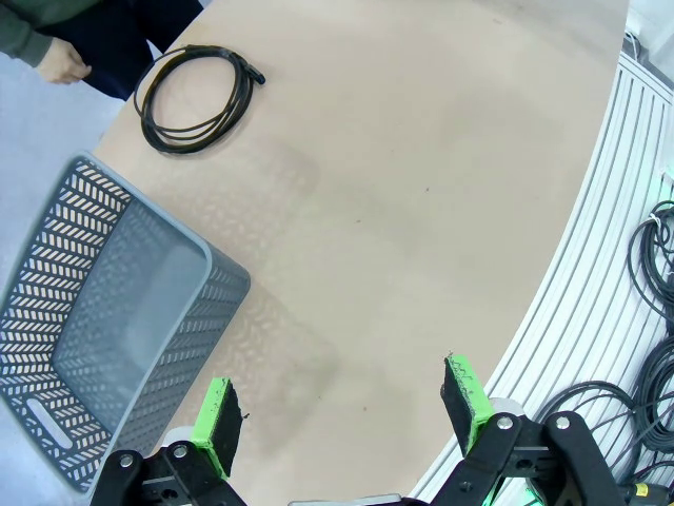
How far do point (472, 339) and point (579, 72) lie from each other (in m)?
0.411

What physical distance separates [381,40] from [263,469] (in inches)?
21.51

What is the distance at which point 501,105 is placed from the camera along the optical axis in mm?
417

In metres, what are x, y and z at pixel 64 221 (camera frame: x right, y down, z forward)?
(-0.297, -0.044, 0.354)

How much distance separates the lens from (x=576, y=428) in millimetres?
82

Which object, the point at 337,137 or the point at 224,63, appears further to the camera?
the point at 224,63

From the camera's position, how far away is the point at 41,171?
4.630ft

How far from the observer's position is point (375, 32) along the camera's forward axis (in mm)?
448

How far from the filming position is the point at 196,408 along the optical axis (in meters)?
0.394

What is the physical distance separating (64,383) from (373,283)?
432 mm

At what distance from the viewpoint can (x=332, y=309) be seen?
1.304 feet

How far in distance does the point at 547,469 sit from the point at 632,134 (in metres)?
0.693

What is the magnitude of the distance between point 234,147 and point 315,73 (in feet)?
0.456

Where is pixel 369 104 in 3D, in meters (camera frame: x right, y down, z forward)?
(0.047, -0.187, 0.429)

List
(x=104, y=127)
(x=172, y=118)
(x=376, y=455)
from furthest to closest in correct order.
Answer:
(x=104, y=127) → (x=172, y=118) → (x=376, y=455)

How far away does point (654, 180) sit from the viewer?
1.595 ft

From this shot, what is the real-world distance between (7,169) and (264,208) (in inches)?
76.65

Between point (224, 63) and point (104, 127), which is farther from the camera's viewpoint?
point (104, 127)

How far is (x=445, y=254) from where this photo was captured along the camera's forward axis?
1.297ft

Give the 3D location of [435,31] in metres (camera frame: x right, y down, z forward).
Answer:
(0.144, -0.314, 0.443)

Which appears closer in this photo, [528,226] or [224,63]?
[528,226]

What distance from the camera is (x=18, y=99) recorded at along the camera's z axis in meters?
1.503

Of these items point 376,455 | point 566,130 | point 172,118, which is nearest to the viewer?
point 376,455
